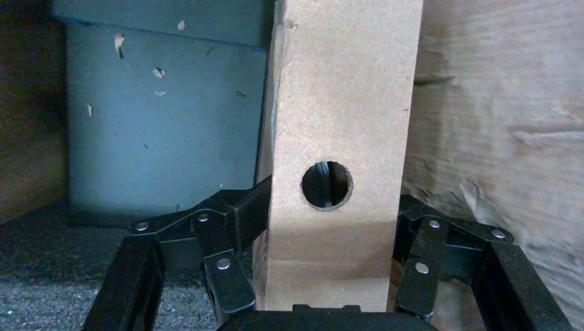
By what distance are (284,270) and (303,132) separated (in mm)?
56

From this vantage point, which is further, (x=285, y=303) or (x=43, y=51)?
(x=43, y=51)

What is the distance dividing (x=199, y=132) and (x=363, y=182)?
0.673 ft

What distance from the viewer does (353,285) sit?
0.407 feet

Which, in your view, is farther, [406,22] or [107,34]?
[107,34]

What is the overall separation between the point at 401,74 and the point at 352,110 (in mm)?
23

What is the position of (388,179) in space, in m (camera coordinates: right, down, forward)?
(0.037, 0.004, 0.119)

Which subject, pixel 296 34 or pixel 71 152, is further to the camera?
pixel 71 152

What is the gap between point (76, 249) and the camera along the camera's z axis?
0.226m

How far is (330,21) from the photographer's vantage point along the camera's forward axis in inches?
4.37

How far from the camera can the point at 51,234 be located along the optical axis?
0.240m

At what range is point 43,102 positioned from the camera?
257 mm

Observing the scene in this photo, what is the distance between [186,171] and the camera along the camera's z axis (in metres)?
0.289

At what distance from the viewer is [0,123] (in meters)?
0.234

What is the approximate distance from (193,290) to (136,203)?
0.130 m

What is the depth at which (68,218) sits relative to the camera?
0.274m

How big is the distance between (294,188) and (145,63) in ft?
0.718

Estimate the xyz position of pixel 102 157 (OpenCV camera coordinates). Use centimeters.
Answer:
(-17.8, -1.0, 27.7)

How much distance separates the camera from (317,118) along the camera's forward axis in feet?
0.377

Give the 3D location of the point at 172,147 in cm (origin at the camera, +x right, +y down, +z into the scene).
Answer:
(-11.4, -2.0, 28.2)

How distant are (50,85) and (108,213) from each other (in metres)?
0.123
